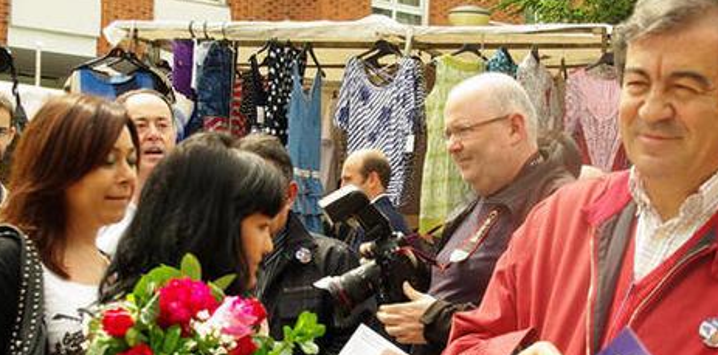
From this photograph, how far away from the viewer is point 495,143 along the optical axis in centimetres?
388

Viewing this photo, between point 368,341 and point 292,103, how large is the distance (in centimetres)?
491

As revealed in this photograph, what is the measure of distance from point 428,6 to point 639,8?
19.5 m

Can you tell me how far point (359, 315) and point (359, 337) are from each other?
102 centimetres

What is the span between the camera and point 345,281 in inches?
140

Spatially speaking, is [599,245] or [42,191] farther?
[42,191]

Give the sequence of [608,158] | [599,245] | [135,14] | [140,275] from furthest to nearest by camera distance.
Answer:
[135,14]
[608,158]
[140,275]
[599,245]

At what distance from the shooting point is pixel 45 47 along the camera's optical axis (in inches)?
674

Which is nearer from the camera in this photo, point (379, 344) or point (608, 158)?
point (379, 344)

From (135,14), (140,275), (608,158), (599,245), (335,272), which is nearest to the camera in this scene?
(599,245)

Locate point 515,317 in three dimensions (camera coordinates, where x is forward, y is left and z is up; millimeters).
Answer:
(2345, -297, -264)

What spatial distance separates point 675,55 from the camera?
6.79 feet

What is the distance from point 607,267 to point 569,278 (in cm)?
9

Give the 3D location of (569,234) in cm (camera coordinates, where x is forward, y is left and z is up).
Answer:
(225, -38, -10)

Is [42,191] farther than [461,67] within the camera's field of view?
No

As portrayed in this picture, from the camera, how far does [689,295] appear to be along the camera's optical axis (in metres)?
2.03

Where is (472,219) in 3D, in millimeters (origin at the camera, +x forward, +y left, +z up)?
(3842, -352, -130)

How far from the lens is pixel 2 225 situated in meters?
2.60

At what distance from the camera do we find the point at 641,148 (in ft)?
6.98

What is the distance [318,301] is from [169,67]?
4.53m

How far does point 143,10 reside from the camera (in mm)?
18141

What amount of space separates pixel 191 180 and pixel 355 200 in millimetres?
907

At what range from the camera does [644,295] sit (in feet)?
6.77
